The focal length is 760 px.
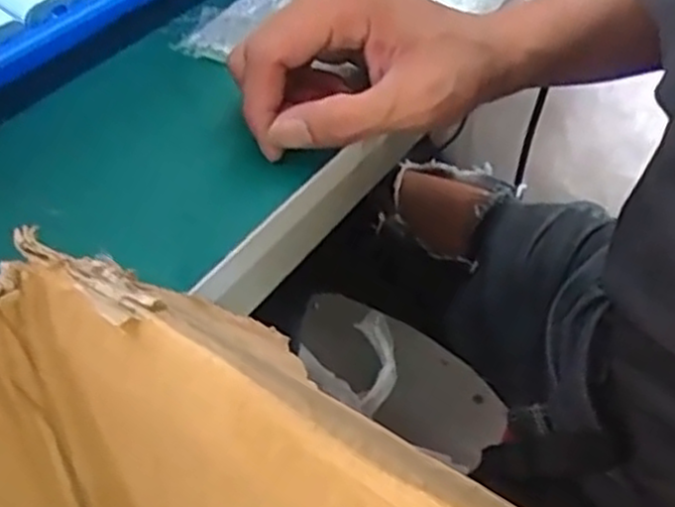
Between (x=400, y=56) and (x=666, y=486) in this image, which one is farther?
(x=666, y=486)

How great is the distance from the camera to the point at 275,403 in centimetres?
14.7

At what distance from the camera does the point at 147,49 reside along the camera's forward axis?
0.41 meters

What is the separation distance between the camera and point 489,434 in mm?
1140

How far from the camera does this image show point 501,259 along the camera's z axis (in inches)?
24.53

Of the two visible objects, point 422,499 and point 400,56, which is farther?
point 400,56

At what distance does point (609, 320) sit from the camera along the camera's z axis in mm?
480

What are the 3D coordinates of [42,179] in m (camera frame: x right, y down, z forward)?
(-0.144, -0.037, 0.362)

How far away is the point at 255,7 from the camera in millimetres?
441

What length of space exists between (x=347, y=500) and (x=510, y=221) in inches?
20.41

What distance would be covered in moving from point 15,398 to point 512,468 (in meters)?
0.40

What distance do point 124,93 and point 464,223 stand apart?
1.174 feet

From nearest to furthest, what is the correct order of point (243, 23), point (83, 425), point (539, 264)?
point (83, 425), point (243, 23), point (539, 264)

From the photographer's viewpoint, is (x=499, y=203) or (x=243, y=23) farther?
(x=499, y=203)

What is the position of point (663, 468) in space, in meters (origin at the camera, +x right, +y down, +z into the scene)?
(0.166, 0.111, 0.400)

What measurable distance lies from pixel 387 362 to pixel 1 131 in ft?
2.86

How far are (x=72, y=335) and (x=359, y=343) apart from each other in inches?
41.74

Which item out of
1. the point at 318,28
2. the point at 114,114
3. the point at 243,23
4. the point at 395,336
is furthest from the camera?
the point at 395,336

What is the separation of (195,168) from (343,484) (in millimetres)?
259

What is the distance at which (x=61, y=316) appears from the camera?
0.17 meters

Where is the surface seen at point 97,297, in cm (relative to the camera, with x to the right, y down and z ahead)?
(-5.2, 0.9, 16.0)

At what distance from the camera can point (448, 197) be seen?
2.206 ft

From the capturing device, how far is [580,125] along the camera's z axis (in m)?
1.03
